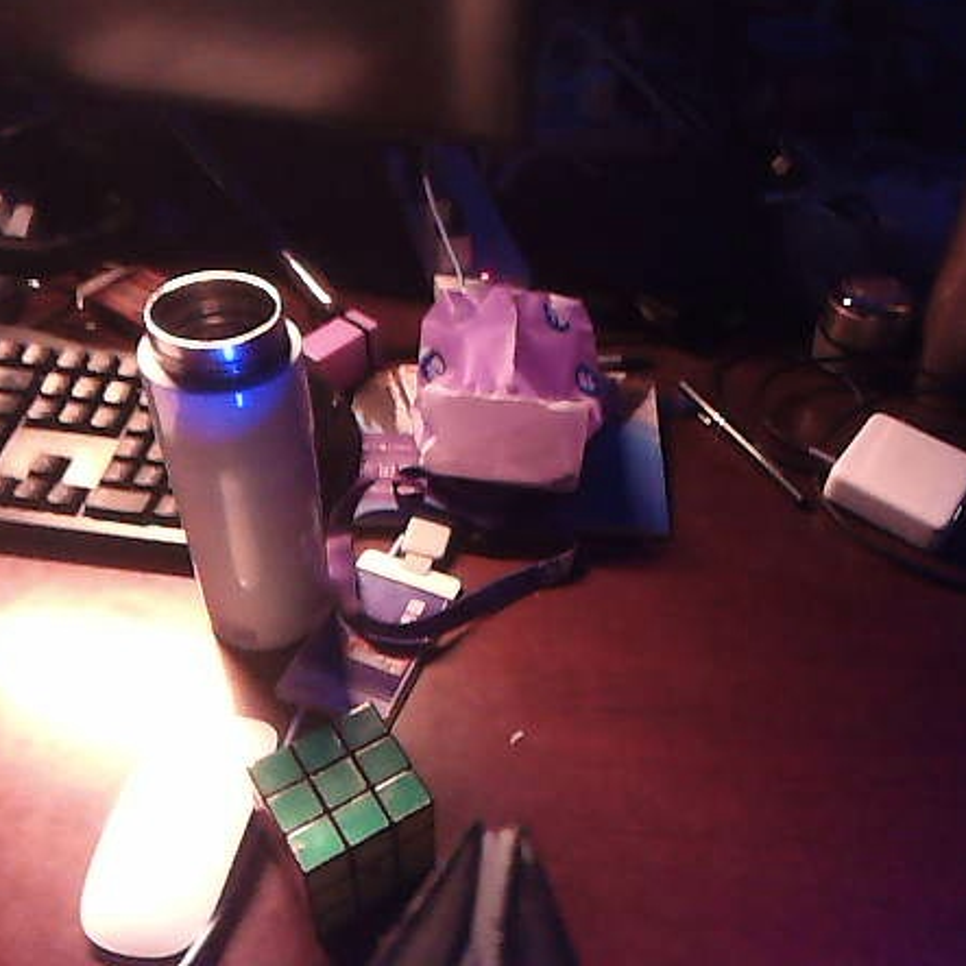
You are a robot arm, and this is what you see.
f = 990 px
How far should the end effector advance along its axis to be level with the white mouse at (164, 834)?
9.1 inches.
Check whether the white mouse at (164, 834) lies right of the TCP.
Nope.
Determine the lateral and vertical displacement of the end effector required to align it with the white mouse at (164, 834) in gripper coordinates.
Left by 7.0 inches, down by 11.0 inches.
